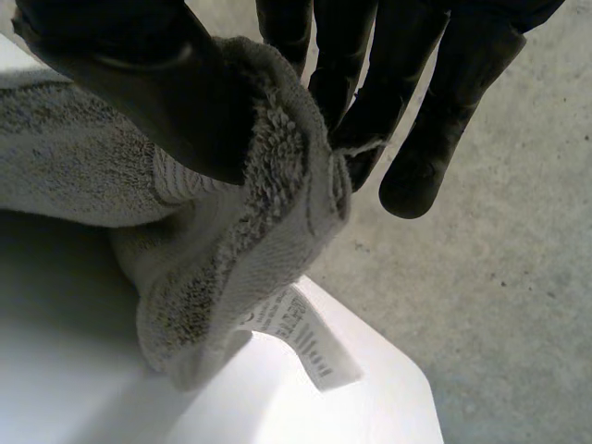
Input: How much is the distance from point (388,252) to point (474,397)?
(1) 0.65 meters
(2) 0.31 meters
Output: 2
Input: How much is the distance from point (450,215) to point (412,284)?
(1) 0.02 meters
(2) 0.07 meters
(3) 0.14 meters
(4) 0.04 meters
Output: 3
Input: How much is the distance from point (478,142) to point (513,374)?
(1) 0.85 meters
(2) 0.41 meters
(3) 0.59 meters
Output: 2
